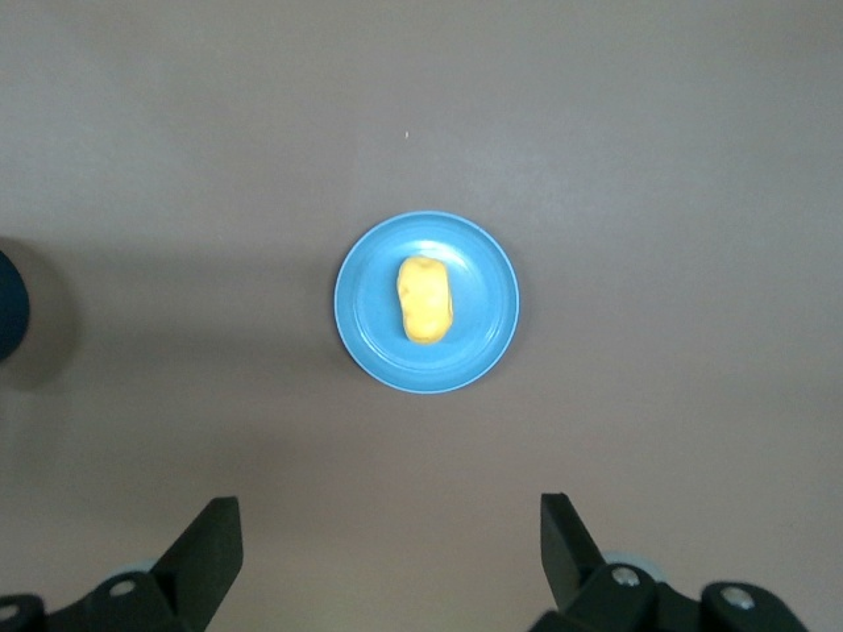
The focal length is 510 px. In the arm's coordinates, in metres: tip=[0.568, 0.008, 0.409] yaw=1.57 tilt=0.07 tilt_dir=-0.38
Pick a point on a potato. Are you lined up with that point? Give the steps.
Potato: at (424, 299)
Going straight down, the gripper lands at: (418, 314)
Offset right in the picture: about 0.006 m
Offset up in the picture: about 0.015 m
Picture right, in the arm's axes = (cos(yaw), sin(yaw)) = (cos(1.57), sin(1.57)) = (0.001, 1.000)
Picture up, in the arm's axes = (-sin(yaw), cos(yaw)) = (-1.000, 0.001)
Move = offset right * picture right + offset up * picture up = 0.006 * (0.001, 1.000) + 0.015 * (-1.000, 0.001) = (-0.015, 0.006) m
Target = tip + move = (0.568, 0.008) + (-0.015, 0.006) = (0.553, 0.014) m
Distance to move = sqrt((-0.015)^2 + 0.006^2) = 0.016 m
Lined up (within 0.02 m)? 0.016 < 0.02, so yes
